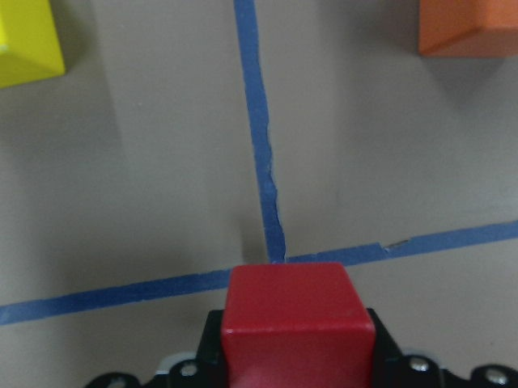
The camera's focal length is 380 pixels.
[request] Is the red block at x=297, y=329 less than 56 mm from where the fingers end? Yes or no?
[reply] Yes
